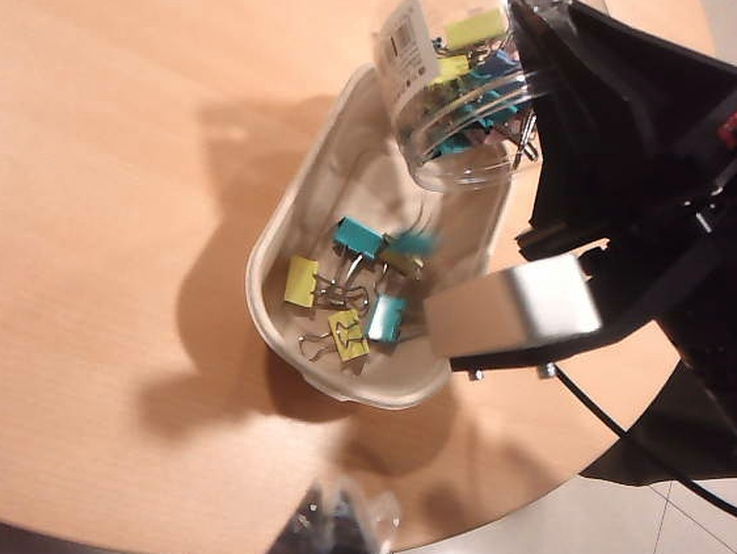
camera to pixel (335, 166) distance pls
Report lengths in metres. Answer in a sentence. In camera coordinates, pixel (335, 166) has a depth of 0.348 metres.
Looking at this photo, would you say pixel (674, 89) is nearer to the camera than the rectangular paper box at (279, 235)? Yep.
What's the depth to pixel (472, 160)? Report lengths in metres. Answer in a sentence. The estimated depth of pixel (472, 160) from the camera is 0.241 metres.
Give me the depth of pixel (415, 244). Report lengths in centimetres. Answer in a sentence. Measured from the camera, pixel (415, 244) is 35.2 centimetres away.
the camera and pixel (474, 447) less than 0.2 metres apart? Nope.
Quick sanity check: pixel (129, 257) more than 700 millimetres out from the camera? Nope.
